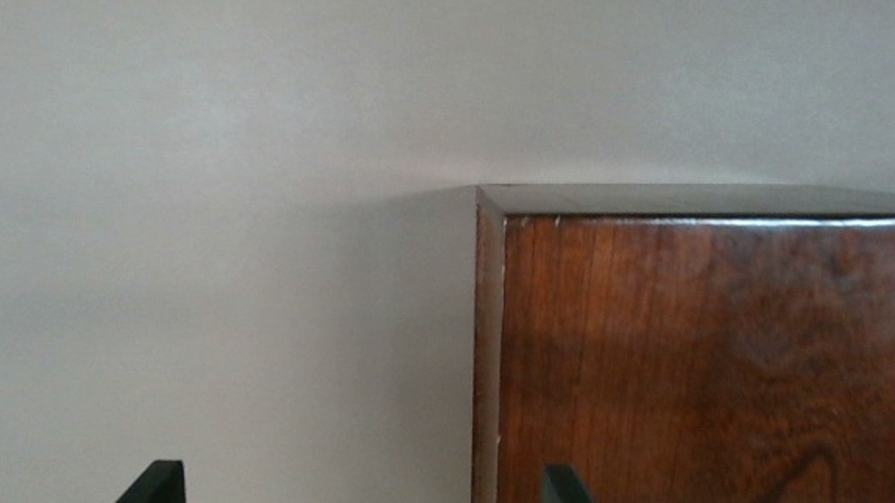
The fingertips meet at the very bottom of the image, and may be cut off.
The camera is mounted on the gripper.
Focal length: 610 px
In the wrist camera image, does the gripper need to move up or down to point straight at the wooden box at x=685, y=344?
up
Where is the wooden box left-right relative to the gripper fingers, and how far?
right 14.7cm
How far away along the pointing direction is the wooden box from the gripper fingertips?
12.8cm
